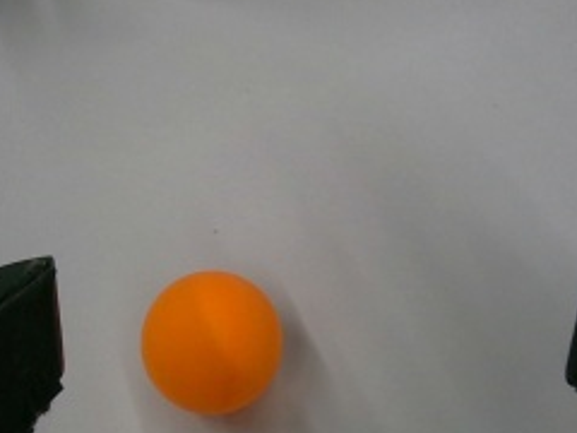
Question: which of the ball at [212, 340] and pixel [63, 15] does the camera see from farther away
a: pixel [63, 15]
b: the ball at [212, 340]
Answer: a: pixel [63, 15]

Question: What distance is pixel [42, 171] from the camera at?
a: 46 cm
b: 21 cm
Answer: b: 21 cm

Question: In this picture, how far from the camera is pixel [268, 66]?
a: 13 cm
b: 24 cm
Answer: b: 24 cm

Question: Roughly how far is pixel [63, 15] from the ball at [212, 340] in the actual scene?
a: 22 cm
b: 14 cm
Answer: a: 22 cm

Question: Tell me how far it is between pixel [68, 87] and pixel [268, 66].
a: 41 cm
b: 20 cm
c: 9 cm
Answer: c: 9 cm

